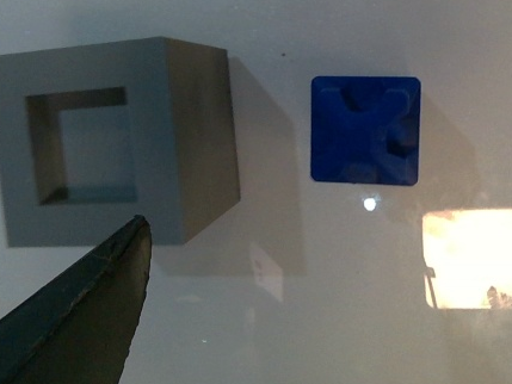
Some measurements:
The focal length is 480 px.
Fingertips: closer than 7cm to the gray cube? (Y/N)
N

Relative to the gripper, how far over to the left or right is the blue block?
right: 1.4cm

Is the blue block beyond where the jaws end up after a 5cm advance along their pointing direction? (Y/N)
Y

